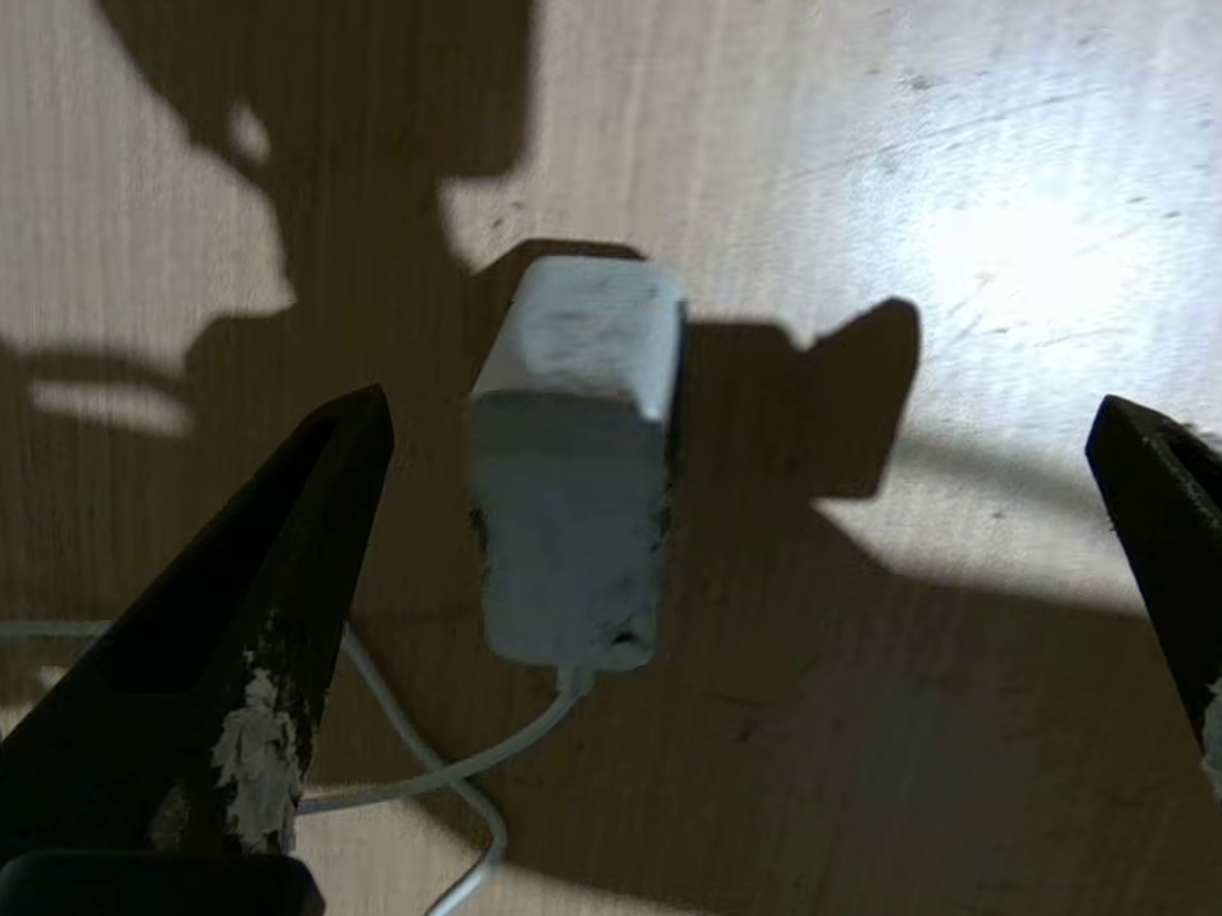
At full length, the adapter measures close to 3 inches.
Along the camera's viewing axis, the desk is 7 inches out.
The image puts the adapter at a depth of 5 inches.
